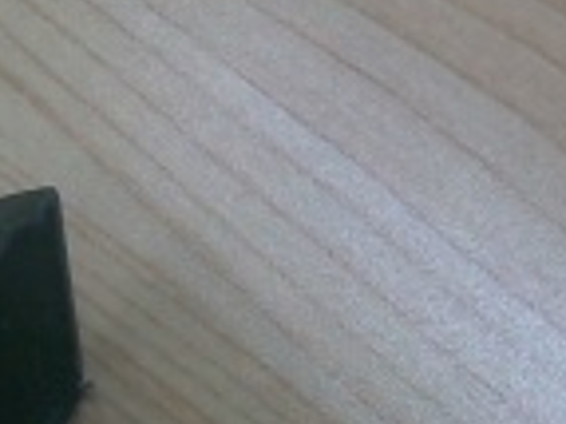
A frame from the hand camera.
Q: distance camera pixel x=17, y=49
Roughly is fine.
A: It's about 124 mm away.
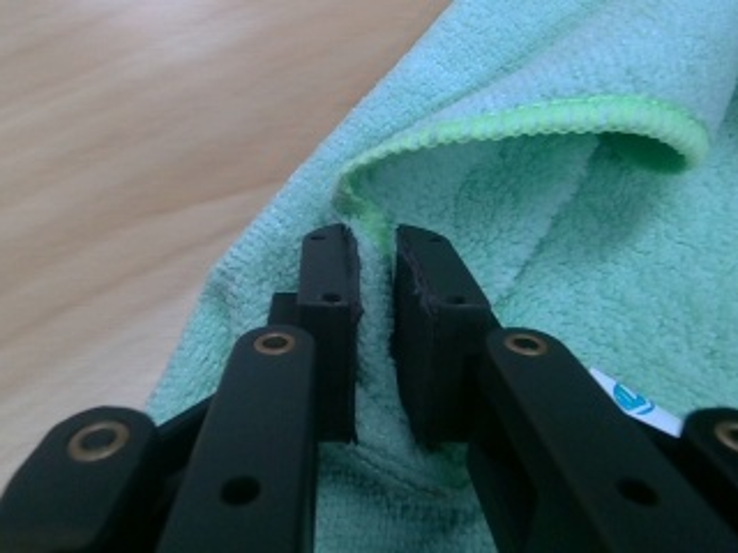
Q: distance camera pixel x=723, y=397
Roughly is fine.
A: It's about 104 mm away.
